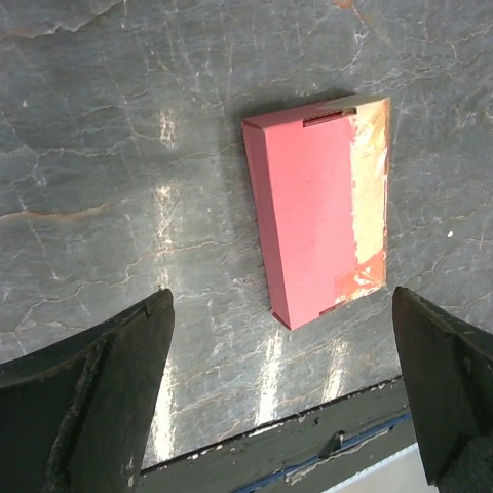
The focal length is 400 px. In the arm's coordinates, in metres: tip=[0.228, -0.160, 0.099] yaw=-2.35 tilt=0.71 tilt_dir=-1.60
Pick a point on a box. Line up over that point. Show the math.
Box: at (316, 156)
Spot straight below the gripper: (193, 227)
Gap right in the image ≈ 0.062 m
Gap up in the image ≈ 0.037 m
Image right, in the arm's axes = (cos(yaw), sin(yaw)) = (cos(-2.35), sin(-2.35)) = (-0.703, -0.711)
Image up, in the arm's axes = (-sin(yaw), cos(yaw)) = (0.711, -0.703)
Move = gap right * image right + gap up * image up = 0.062 * (-0.703, -0.711) + 0.037 * (0.711, -0.703) = (-0.017, -0.070) m
New position = tip + move = (0.228, -0.160) + (-0.017, -0.070) = (0.211, -0.230) m
Distance to move = sqrt((-0.017)^2 + (-0.070)^2) = 0.072 m
Lined up before the move (within 0.02 m)? 0.072 >= 0.02, so no
